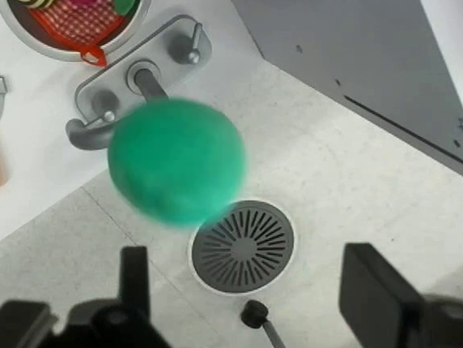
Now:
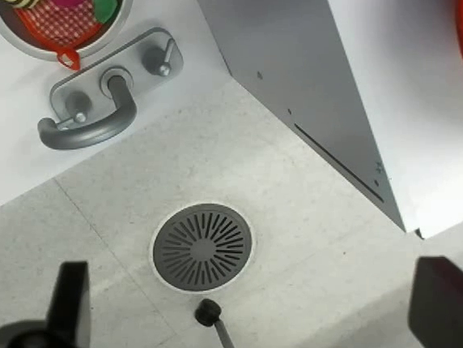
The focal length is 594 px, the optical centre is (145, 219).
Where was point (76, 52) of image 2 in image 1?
[100, 48]
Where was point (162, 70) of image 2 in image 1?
[191, 57]
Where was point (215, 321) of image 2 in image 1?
[263, 322]
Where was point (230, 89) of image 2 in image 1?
[257, 80]
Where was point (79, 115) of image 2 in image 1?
[108, 114]
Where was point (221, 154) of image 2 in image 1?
[253, 148]
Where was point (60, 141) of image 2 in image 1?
[90, 141]
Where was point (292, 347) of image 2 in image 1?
[345, 343]
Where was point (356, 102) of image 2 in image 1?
[431, 50]
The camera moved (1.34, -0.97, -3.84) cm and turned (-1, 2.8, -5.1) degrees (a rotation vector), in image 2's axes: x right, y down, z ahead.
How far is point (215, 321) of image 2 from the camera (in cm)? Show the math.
Match in image 1: (263, 322)
Lens distortion: small
Corrected for the turn = (263, 322) rotated by (1, -2.8, 5.1) degrees = (224, 319)
Parallax in x = 224 - 215 = 9 px, too small to triangulate
Depth ≈ 133.3 cm
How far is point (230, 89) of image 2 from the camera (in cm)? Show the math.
Match in image 1: (257, 80)
Lens distortion: small
Corrected for the turn = (257, 80) rotated by (1, -2.8, 5.1) degrees = (240, 79)
Parallax in x = 240 - 230 = 10 px
Pixels from centre = 240 - 145 = 95 px
Depth = (focal length × move right - pixels from centre × move ahead) / parallax = (594 × 1.34 - 95 × (-3.84)) / 10 = (795.96 - (-364.8)) / 10 = 1160.76 / 10 = 116.1 cm
